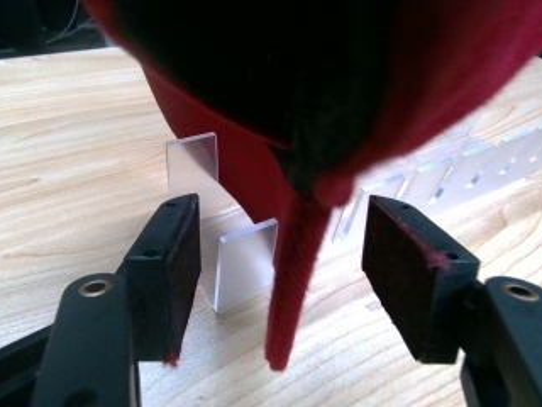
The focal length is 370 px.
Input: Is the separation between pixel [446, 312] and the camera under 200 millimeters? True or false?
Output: true
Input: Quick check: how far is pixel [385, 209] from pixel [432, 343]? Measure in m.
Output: about 0.036 meters
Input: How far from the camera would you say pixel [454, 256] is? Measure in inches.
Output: about 3.1 inches
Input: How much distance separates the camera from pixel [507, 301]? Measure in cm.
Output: about 6.9 centimeters
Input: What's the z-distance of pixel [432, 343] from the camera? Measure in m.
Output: about 0.081 meters
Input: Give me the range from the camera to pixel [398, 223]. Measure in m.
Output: about 0.093 meters
